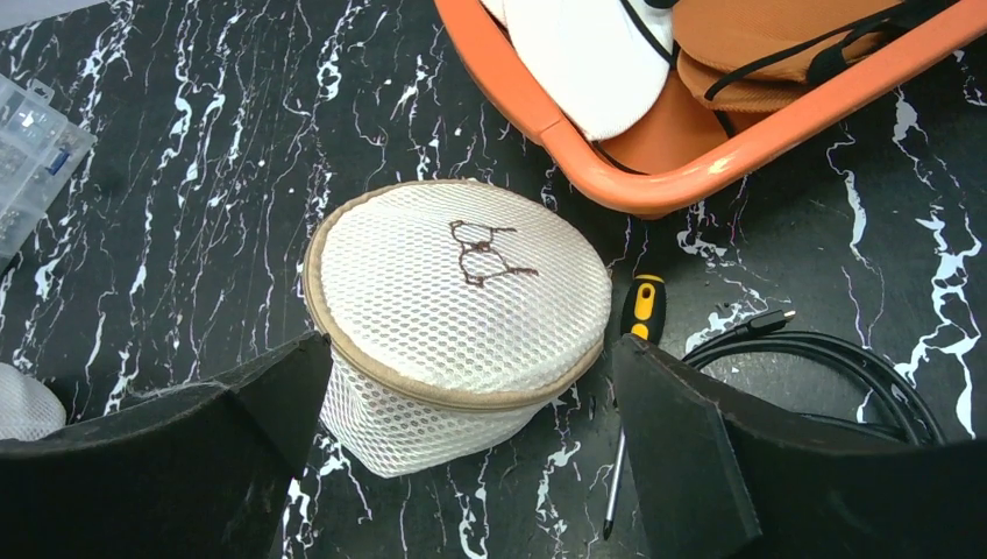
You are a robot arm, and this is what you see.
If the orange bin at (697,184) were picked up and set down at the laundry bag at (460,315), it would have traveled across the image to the left.
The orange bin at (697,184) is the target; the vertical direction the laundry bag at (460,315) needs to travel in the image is up.
